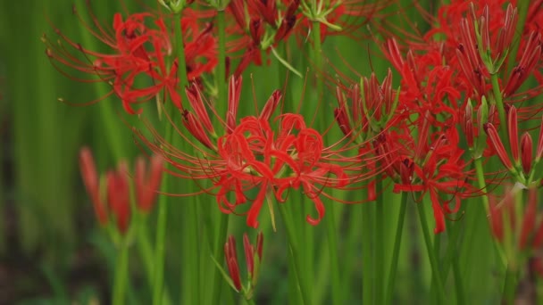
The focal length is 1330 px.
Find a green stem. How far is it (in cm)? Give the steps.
Location: (487, 203)
Edges: (475, 159), (504, 265)
Apparent span = √((504 - 475)² + (265 - 159)²) = 110 px
Actual span ≈ 7.7 cm
Distance = focal length × actual span / apparent span = 1330 × 7.7 / 110 = 93.1 cm
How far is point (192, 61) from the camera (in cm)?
104.0
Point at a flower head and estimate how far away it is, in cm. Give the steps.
Location: (136, 56)
Edges: (50, 58), (214, 53)
Apparent span = √((214 - 50)² + (58 - 53)²) = 164 px
Actual span ≈ 13.2 cm
Distance = focal length × actual span / apparent span = 1330 × 13.2 / 164 = 107.0 cm
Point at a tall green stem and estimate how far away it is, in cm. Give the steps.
Location: (431, 254)
Edges: (419, 203), (443, 301)
Apparent span = √((443 - 419)² + (301 - 203)²) = 101 px
Actual span ≈ 7.7 cm
Distance = focal length × actual span / apparent span = 1330 × 7.7 / 101 = 101.4 cm
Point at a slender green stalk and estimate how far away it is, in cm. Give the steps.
Location: (221, 64)
Edges: (221, 10), (221, 115)
Apparent span = 115 - 10 = 105 px
Actual span ≈ 8.0 cm
Distance = focal length × actual span / apparent span = 1330 × 8.0 / 105 = 101.3 cm
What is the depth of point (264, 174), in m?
0.903
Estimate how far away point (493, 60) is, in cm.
91.5
